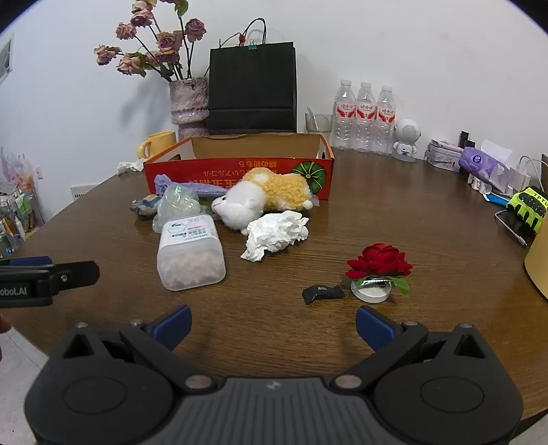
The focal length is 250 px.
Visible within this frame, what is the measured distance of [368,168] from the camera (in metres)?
0.583

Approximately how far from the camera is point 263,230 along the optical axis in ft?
0.968

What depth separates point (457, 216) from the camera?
38.3 cm

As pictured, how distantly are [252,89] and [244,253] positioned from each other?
56.1 centimetres

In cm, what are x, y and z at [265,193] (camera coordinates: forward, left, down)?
(34.0, 1.2, -7.1)

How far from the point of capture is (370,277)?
22.2 centimetres

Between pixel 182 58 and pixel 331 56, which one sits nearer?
pixel 331 56

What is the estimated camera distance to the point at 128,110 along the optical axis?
806 mm

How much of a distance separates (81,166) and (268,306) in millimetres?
1337

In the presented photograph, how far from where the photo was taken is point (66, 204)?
1.158 m

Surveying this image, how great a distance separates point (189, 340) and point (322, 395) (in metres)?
0.172

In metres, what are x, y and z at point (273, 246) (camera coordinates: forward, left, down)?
(0.277, 0.001, 0.000)

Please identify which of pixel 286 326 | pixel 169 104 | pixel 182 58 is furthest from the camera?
pixel 169 104

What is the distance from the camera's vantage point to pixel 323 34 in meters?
0.568

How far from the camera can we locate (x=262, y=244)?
281 millimetres

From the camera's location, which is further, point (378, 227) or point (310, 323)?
point (378, 227)

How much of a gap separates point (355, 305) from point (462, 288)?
14.4 centimetres

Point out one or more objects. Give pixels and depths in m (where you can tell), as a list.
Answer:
- open red cardboard box (240, 171)
- crumpled plastic bag (176, 205): 0.286 m
- small black clip (322, 293): 0.231 m
- crumpled tissue (274, 233): 0.288 m
- green glove (529, 209)
- clear plastic jar (190, 253)
